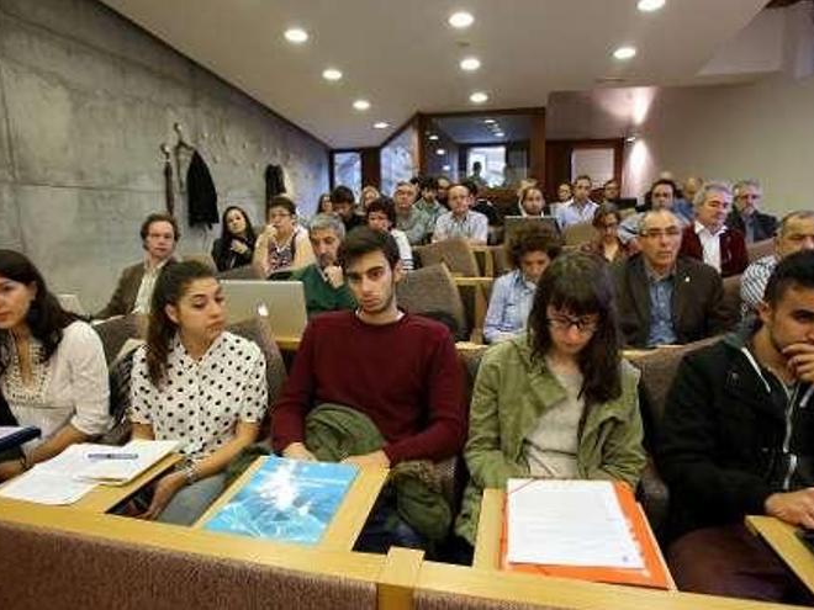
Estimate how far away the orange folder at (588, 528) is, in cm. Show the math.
Edges: (500, 548), (668, 568)
True size ≈ 24.8 cm
Size in pixels = sqrt((668 - 500)^2 + (568 - 548)^2) = 169 px
Focal length ≈ 550 px
Depth = focal length * true size / size in pixels = 550 * 24.8 / 169 = 80.7 cm
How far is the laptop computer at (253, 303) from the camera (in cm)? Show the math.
Edges: (226, 309), (307, 310)
True size ≈ 34.2 cm
Size in pixels = sqrt((307 - 226)^2 + (310 - 309)^2) = 81 px
Depth = focal length * true size / size in pixels = 550 * 34.2 / 81 = 232.2 cm
